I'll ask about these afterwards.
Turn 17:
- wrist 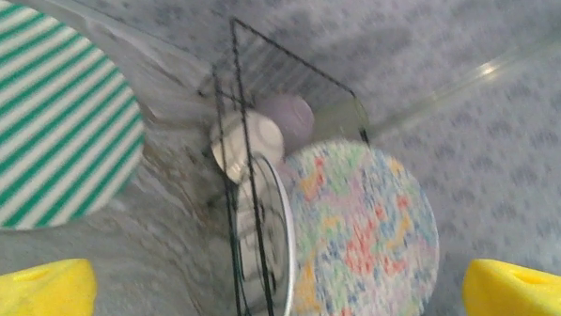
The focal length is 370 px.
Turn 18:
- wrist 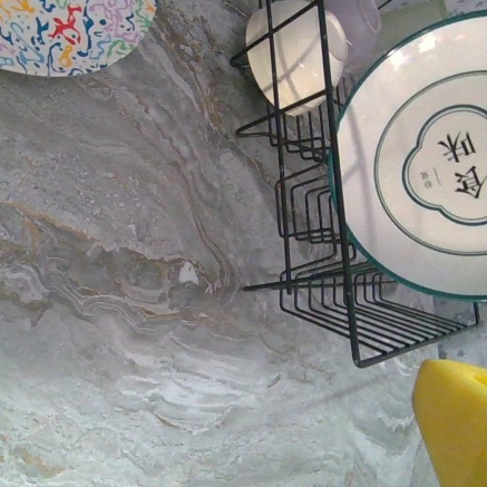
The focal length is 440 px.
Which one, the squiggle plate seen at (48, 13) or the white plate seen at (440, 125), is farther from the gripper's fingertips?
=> The white plate
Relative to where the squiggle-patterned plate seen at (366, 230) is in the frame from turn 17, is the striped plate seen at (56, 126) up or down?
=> Up
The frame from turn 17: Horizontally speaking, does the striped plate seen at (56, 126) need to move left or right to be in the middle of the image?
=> Right
